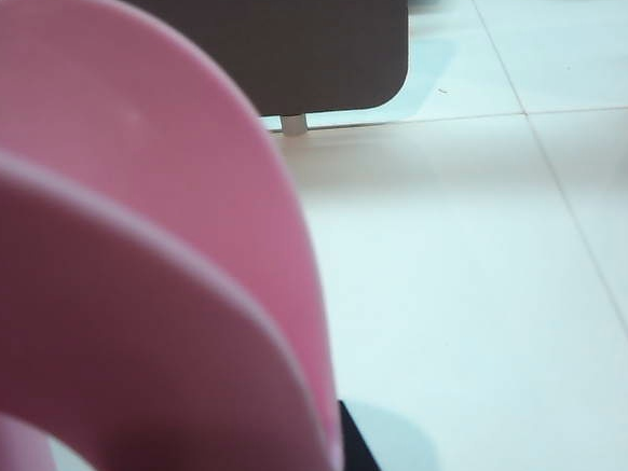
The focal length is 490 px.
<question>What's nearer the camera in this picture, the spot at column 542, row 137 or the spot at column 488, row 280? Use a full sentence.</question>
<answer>Of the two, the spot at column 542, row 137 and the spot at column 488, row 280, the one nearest the camera is the spot at column 488, row 280.</answer>
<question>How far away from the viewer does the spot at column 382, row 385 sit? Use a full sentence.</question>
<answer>The spot at column 382, row 385 sits 249 mm from the camera.</answer>
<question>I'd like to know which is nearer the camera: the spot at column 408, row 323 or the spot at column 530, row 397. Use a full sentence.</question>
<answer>Looking at the spot at column 408, row 323 and the spot at column 530, row 397, what sits nearer the lens is the spot at column 530, row 397.</answer>
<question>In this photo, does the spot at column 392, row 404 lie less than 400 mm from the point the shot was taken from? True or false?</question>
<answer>True</answer>
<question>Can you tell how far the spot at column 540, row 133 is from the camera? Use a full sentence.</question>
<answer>Relative to the camera, the spot at column 540, row 133 sits at a depth of 406 mm.</answer>
